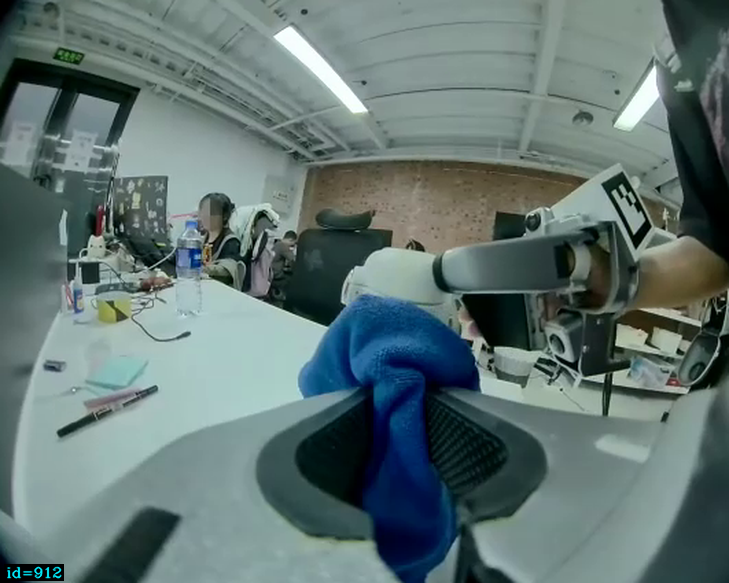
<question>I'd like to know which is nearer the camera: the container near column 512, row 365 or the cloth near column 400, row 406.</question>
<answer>cloth</answer>
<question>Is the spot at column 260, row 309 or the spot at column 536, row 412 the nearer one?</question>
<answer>spot at column 536, row 412</answer>
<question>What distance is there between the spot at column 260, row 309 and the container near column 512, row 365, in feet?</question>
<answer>6.4</answer>
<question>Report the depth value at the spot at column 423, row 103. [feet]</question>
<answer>6.1</answer>
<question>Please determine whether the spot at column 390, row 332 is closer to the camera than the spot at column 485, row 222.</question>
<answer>yes</answer>
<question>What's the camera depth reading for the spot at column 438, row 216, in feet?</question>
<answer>8.6</answer>
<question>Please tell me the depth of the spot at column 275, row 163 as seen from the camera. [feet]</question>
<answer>10.2</answer>
